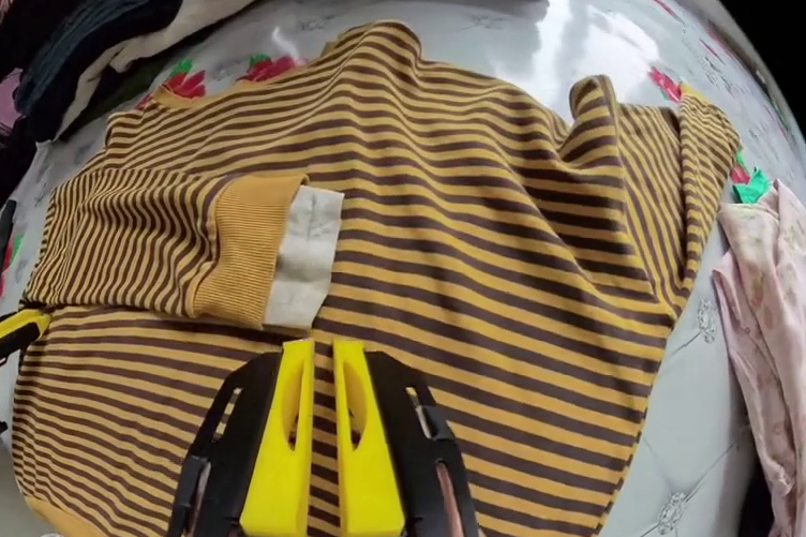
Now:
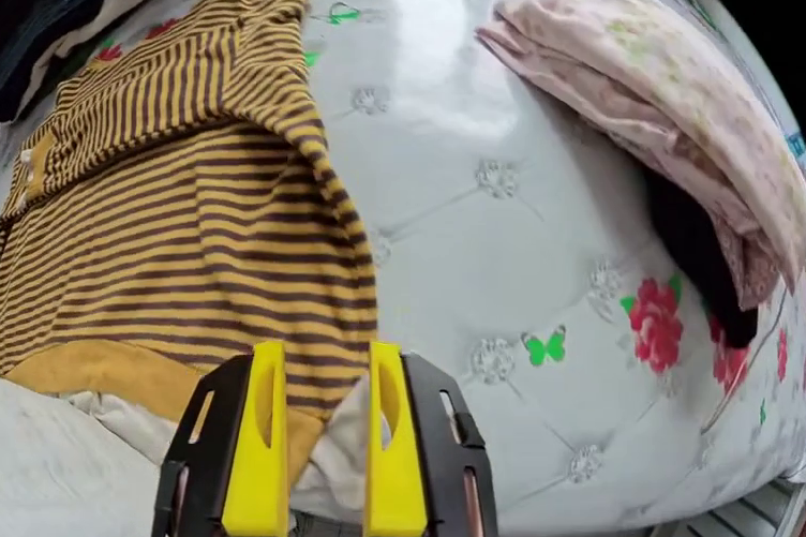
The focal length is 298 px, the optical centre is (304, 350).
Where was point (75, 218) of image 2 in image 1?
[138, 385]
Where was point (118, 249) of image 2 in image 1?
hidden
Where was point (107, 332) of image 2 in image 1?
out of view
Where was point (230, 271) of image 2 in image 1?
out of view
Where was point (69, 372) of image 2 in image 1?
out of view
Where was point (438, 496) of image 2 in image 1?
on the gripper
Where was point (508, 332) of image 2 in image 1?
out of view
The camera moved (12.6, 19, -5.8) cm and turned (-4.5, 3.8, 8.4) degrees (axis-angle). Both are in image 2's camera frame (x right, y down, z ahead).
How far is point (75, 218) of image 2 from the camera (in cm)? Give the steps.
Match in image 1: (138, 385)
Lens distortion: too large to triangulate
Depth ≈ 27.4 cm
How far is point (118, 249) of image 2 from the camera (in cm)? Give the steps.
Match in image 1: hidden, so can't triangulate
Depth ≈ 25.3 cm
